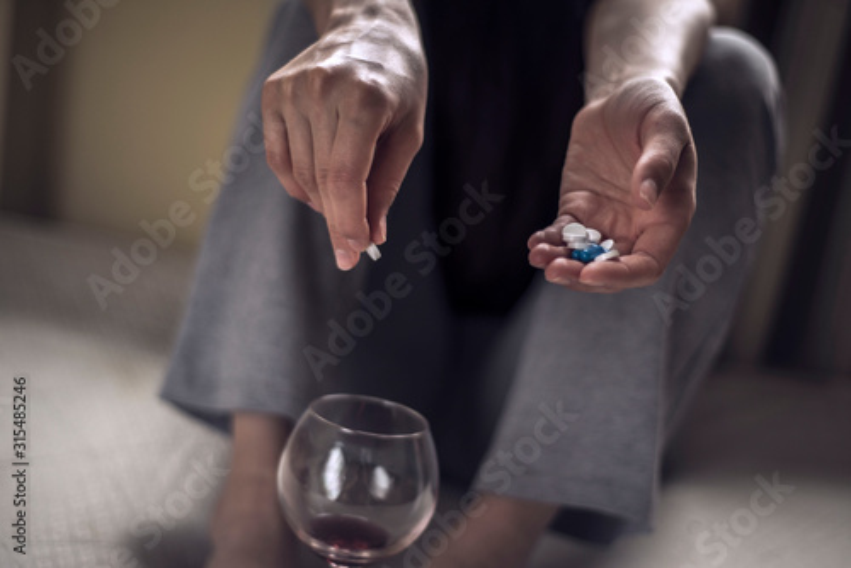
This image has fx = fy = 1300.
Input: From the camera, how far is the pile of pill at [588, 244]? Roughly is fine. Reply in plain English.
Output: Along the camera's viewing axis, the pile of pill at [588, 244] is 82 cm out.
